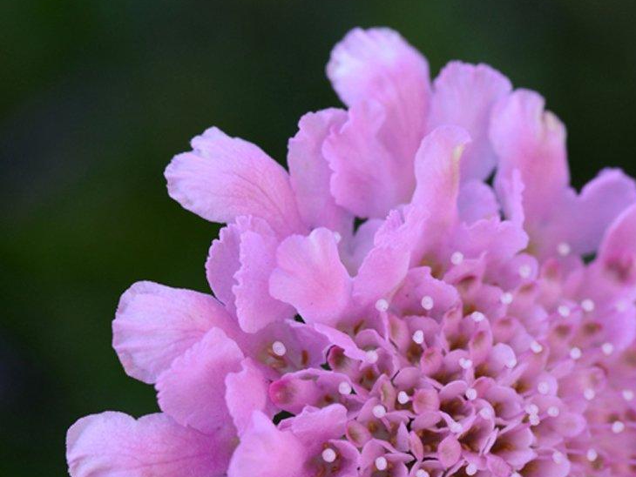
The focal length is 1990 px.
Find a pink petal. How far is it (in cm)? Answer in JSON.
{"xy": [139, 460], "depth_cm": 12.8}
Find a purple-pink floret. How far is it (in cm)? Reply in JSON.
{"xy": [449, 440], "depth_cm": 13.4}
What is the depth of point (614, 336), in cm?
14.4
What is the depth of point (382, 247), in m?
0.131
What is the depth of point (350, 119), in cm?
13.7
